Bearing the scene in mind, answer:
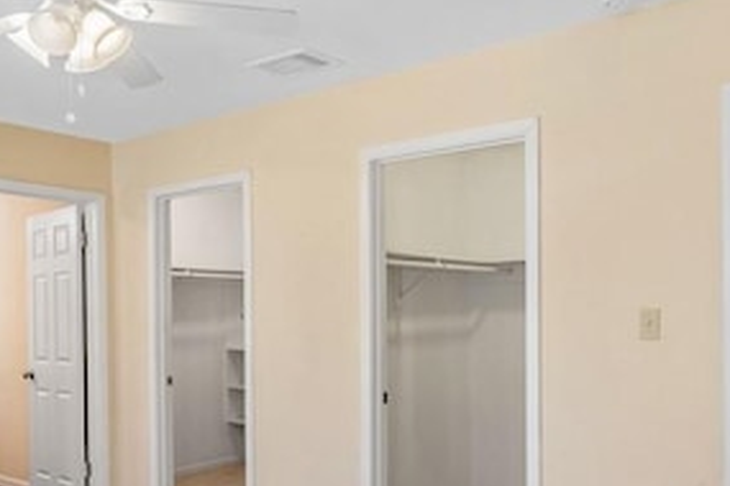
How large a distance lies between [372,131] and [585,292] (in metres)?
1.28

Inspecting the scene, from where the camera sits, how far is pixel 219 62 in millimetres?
3494

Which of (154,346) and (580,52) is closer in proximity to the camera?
(580,52)

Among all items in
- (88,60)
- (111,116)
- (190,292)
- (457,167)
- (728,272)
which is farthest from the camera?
(190,292)

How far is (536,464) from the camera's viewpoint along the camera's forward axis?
319cm

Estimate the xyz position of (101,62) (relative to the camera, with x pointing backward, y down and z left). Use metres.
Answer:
(-2.39, -0.55, 0.81)

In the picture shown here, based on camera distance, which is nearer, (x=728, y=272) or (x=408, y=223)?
(x=728, y=272)

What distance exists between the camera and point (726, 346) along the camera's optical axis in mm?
2791

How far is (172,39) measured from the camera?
3203 millimetres

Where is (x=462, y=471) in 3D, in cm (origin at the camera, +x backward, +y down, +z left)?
(-544, 159, -66)

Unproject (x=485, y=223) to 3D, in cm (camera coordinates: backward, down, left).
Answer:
(-537, -12, -78)

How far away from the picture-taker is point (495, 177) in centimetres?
541

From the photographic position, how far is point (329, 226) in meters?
3.92

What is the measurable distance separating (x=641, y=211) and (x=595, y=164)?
25cm

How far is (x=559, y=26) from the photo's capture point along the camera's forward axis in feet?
10.5

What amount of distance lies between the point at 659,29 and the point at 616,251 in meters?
0.81

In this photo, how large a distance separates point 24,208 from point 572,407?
13.6 feet

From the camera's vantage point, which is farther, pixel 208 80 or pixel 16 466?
pixel 16 466

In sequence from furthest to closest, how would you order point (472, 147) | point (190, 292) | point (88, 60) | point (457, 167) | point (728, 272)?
point (190, 292) → point (457, 167) → point (472, 147) → point (728, 272) → point (88, 60)

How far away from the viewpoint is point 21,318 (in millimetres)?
5495

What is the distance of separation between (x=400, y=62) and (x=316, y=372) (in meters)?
1.54

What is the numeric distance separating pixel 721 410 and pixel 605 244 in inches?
28.0

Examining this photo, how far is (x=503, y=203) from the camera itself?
17.5 feet
